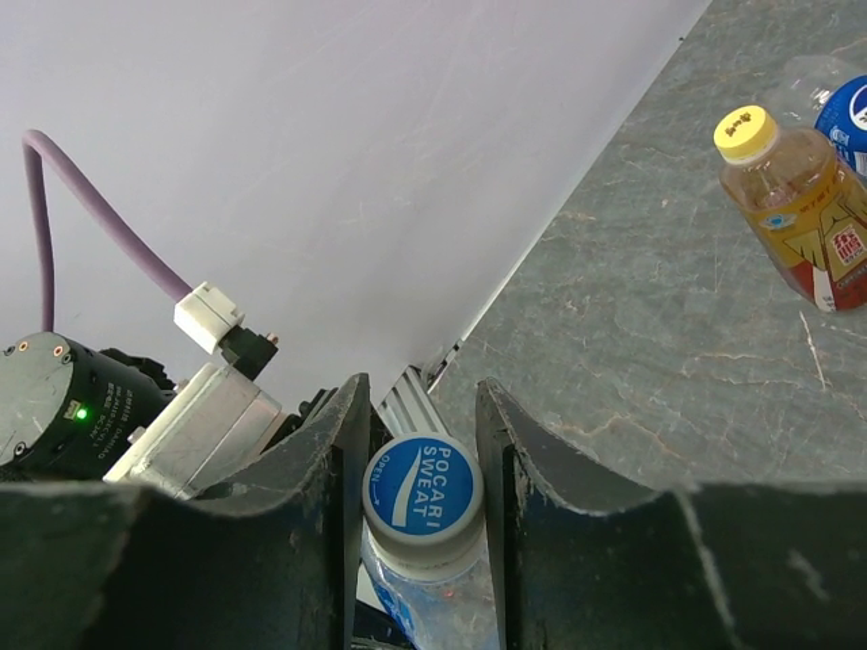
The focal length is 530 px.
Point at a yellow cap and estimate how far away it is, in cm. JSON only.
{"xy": [745, 134], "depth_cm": 30.3}
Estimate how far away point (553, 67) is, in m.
0.694
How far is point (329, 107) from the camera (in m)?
0.627
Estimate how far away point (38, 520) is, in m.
0.033
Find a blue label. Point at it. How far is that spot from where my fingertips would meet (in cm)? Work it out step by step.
Where the fingertips would meet: at (423, 389), depth ~ 14.9 cm
Blue label: at (420, 486), depth ~ 12.2 cm
Ahead = object depth - fingertip depth = 12.2 - 14.9 = -2.7 cm
Right of the fingertips ~ 0.0 cm
Down from the fingertips ~ 1.9 cm
Distance = sqrt(ahead**2 + right**2 + down**2) = sqrt((-2.7)**2 + 0.0**2 + 1.9**2) = 3.3 cm
